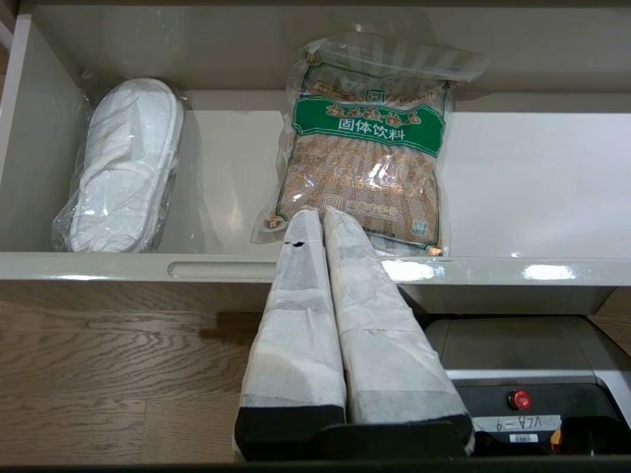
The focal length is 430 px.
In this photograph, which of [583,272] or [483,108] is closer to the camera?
[583,272]

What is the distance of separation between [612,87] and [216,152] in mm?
540

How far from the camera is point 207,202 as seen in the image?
1.796 ft

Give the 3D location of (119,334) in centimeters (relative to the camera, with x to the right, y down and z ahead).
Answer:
(-40.6, 20.4, 86.0)

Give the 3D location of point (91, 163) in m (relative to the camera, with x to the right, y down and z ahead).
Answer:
(-0.256, -0.084, 0.473)

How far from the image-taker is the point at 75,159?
51.2 cm

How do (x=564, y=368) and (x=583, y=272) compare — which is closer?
(x=583, y=272)

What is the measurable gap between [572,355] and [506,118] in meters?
0.367

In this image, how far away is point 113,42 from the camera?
0.483m

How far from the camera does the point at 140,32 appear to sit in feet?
1.543

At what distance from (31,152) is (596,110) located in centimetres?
71.6

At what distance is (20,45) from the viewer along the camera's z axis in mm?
419

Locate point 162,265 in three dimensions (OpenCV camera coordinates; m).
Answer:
(-0.114, 0.022, 0.313)

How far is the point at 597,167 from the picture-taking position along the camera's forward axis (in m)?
0.600

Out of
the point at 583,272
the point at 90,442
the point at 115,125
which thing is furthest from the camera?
the point at 90,442

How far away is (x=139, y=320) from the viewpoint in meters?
0.870

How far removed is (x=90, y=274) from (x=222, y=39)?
1.042ft

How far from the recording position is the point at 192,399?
836 millimetres

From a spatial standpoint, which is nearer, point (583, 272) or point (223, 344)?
point (583, 272)

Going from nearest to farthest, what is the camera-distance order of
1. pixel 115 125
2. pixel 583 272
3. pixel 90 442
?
pixel 583 272, pixel 115 125, pixel 90 442

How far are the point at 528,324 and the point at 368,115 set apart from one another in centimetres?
40.3

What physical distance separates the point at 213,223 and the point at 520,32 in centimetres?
41.4

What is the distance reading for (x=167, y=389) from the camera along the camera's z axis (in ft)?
2.749
